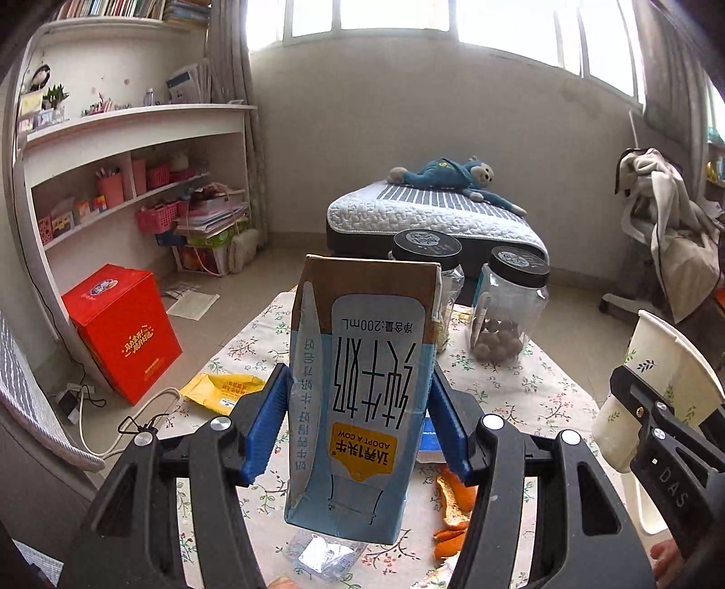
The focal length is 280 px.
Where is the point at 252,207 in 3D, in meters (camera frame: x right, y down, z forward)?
(-0.504, -0.444, 1.228)

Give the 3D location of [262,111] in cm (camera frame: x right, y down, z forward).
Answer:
(-45.2, -89.9, 105.4)

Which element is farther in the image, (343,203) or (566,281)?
(566,281)

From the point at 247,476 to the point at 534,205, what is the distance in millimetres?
1342

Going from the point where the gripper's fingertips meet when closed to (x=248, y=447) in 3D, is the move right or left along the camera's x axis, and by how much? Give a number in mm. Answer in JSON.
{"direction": "left", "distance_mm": 31}

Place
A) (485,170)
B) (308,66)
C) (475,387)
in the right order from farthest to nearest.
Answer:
(308,66) > (485,170) > (475,387)

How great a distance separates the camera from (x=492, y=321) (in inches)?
14.19

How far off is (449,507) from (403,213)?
0.596m

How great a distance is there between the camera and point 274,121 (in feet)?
3.524

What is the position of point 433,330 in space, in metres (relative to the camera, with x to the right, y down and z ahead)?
(0.026, 0.010, 0.092)

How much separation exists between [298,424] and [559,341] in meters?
1.030

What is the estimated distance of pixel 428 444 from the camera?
10.02 inches

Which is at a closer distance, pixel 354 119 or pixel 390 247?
pixel 390 247

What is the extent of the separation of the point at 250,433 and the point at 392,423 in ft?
0.157

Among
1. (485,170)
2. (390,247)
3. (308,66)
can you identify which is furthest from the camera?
(308,66)

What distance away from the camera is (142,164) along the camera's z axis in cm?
76.1

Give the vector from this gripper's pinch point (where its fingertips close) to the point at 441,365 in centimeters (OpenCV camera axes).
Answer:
(12.2, 6.0, 25.5)

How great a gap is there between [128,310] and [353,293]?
0.717 meters

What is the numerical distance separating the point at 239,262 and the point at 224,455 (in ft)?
3.988

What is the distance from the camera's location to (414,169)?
3.541 feet

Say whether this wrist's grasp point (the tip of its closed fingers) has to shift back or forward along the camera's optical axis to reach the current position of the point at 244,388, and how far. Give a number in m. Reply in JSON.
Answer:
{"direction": "forward", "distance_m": 0.201}

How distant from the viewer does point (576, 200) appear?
0.928m

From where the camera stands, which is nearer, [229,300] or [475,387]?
[475,387]

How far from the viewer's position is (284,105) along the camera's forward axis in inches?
40.39

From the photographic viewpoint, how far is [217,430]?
0.070m

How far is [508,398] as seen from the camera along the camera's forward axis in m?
0.329

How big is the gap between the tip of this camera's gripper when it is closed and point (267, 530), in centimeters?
21.4
